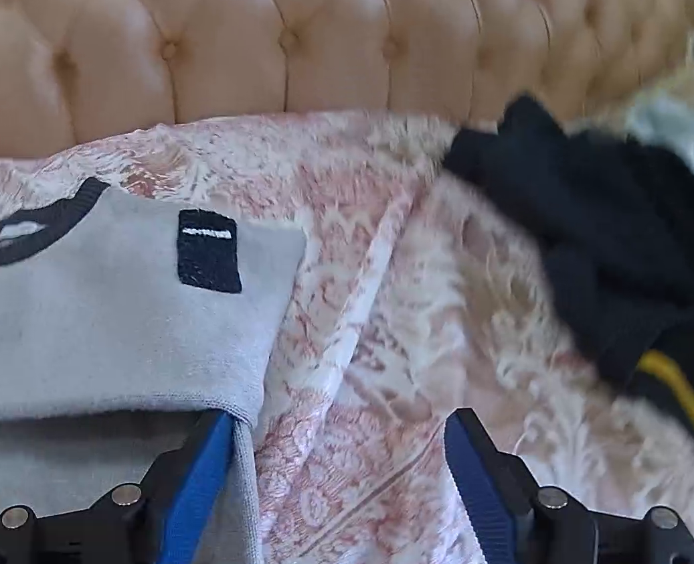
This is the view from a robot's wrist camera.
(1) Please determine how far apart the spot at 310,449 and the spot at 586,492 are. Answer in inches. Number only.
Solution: 4.6
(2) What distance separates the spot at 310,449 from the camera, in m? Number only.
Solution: 0.139
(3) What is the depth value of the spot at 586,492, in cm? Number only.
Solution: 13.6
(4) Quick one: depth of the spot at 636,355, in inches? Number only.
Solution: 7.0
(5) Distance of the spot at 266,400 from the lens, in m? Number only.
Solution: 0.149
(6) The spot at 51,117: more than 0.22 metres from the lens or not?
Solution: Yes.
